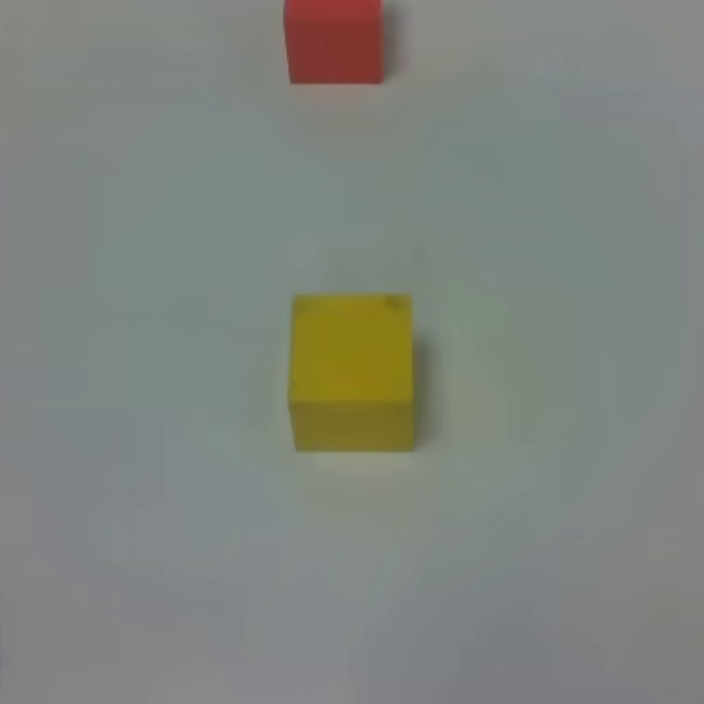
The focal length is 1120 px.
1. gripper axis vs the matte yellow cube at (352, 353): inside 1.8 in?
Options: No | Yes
No
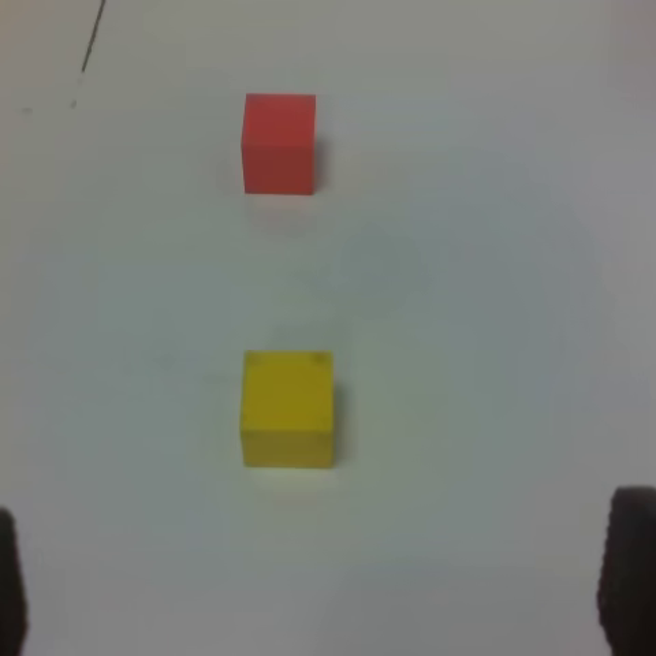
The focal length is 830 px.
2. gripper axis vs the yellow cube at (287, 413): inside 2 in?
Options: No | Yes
No
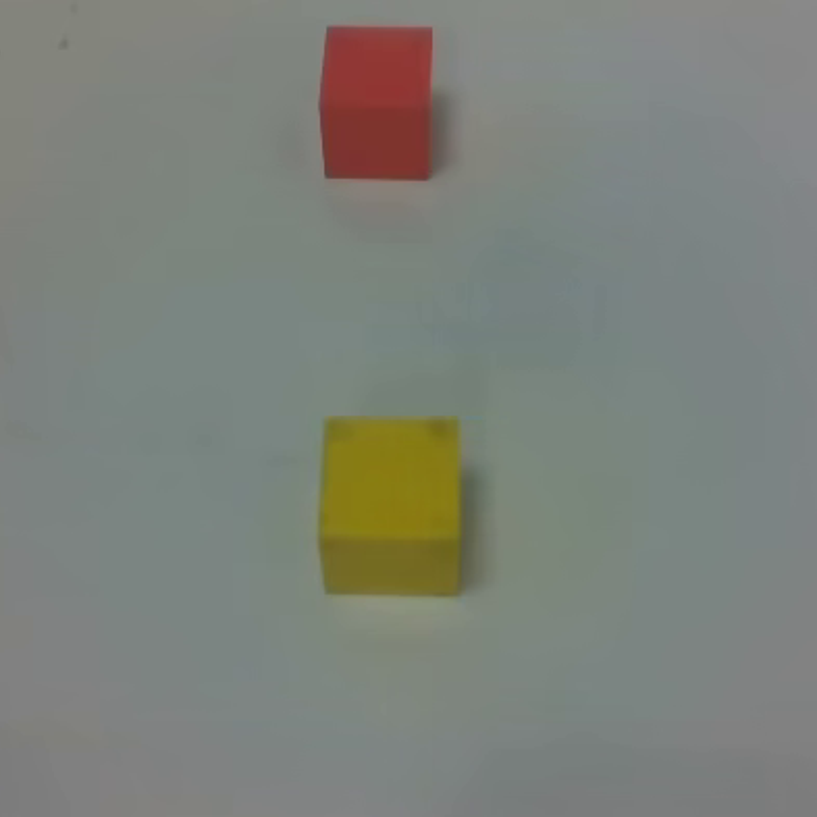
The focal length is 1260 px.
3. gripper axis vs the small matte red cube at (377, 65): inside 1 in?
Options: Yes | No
Yes
